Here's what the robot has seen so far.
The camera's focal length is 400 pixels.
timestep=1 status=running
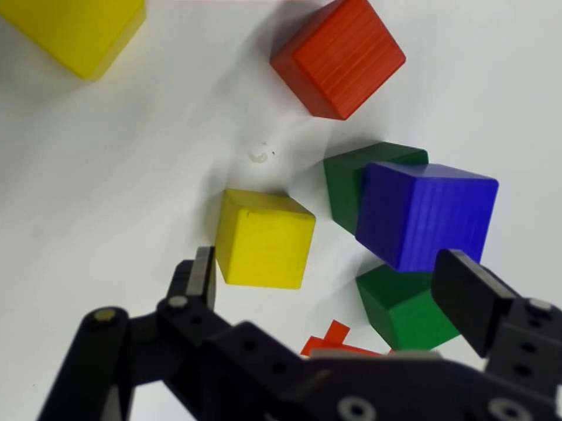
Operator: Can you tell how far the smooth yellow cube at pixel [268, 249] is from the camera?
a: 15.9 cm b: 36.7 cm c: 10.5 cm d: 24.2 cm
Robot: d
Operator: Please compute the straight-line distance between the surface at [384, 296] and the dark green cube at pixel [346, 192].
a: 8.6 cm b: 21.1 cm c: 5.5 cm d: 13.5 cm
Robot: a
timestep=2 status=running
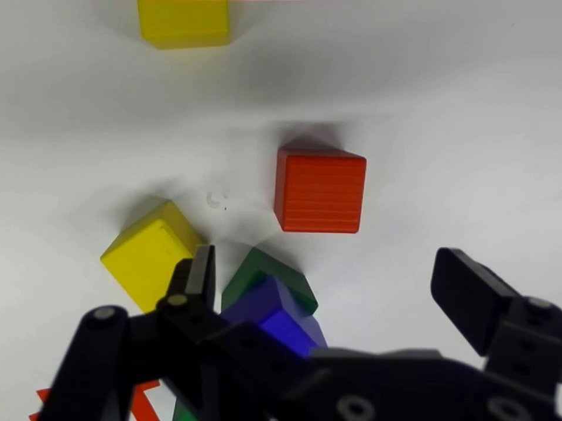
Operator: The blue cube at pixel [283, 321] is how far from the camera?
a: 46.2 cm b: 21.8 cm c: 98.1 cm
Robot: b
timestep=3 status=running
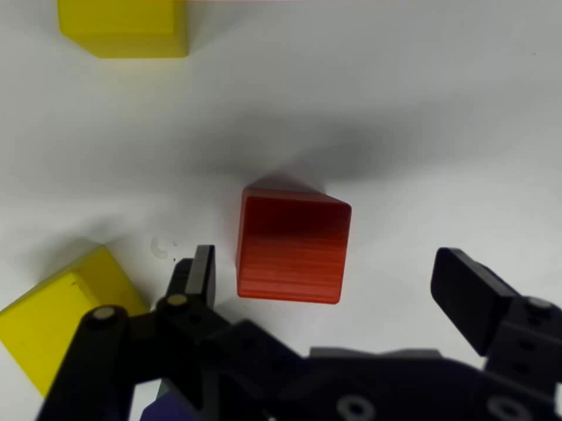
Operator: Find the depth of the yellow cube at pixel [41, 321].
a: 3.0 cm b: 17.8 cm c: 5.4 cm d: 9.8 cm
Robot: b
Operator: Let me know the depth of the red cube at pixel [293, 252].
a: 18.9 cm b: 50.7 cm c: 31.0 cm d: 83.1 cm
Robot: a
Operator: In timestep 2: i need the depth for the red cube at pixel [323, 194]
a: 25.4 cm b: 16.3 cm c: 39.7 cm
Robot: a
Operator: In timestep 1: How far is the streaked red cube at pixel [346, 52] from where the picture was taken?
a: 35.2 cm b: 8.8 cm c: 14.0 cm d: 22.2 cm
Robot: d
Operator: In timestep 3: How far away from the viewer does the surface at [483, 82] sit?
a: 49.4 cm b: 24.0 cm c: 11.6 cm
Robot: b
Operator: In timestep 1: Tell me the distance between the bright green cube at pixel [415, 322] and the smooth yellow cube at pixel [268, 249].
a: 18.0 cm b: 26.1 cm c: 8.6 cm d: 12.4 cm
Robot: d
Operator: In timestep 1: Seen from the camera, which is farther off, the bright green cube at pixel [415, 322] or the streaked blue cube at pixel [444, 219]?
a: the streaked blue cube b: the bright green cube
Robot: b
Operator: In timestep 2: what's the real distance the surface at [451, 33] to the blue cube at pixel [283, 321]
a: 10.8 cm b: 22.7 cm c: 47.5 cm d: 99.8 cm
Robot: b
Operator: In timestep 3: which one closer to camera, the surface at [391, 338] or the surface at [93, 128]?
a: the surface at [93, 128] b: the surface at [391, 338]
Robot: a
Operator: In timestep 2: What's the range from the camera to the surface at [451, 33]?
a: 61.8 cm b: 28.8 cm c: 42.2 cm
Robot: b
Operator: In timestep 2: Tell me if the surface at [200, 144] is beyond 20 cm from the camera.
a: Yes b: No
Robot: a
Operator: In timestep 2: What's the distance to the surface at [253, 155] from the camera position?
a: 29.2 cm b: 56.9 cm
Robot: a
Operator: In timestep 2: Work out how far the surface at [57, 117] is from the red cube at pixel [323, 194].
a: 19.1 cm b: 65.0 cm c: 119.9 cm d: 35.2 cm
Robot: a
